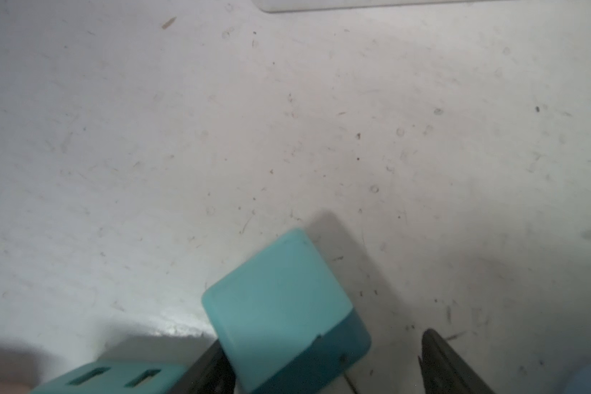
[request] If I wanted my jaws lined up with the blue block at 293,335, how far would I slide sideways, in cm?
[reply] 1.1 cm to the left
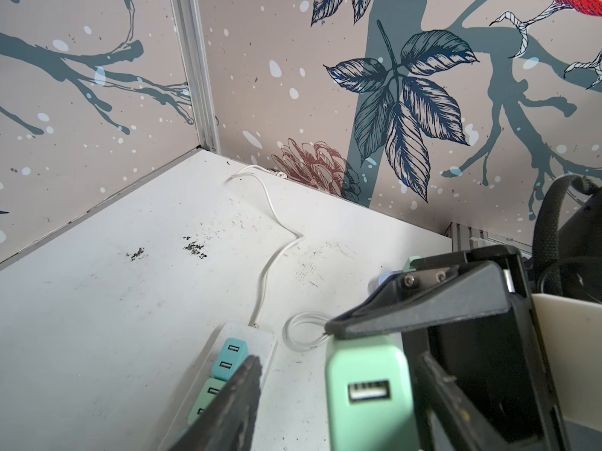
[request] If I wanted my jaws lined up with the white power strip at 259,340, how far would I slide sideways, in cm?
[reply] 10.3 cm to the left
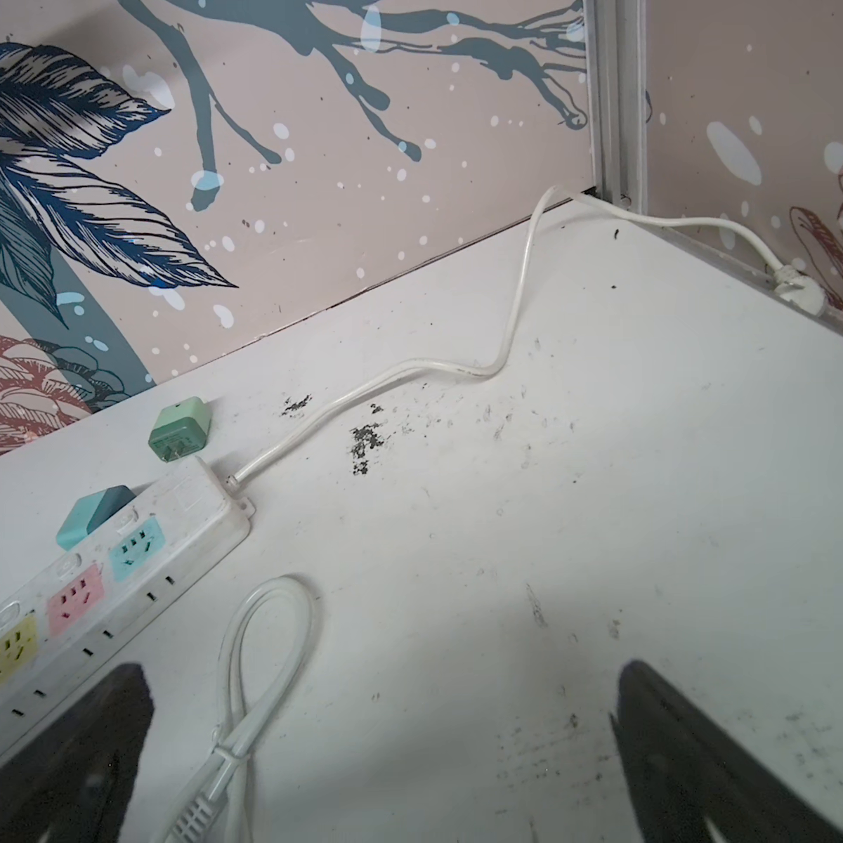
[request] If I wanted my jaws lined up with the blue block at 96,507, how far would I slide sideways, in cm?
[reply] 21.0 cm to the left
